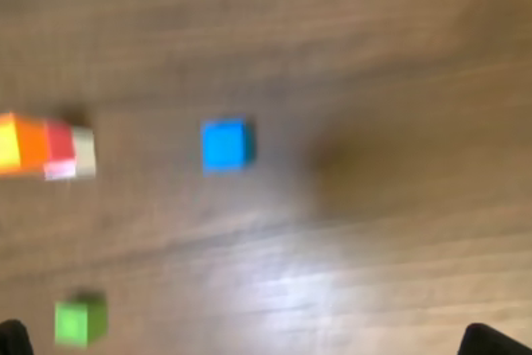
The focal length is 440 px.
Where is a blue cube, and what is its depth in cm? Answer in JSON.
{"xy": [226, 144], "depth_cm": 27.2}
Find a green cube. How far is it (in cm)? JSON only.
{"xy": [81, 322], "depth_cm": 30.5}
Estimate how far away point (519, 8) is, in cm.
25.7
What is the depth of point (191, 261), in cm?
31.1
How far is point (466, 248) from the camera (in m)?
0.269
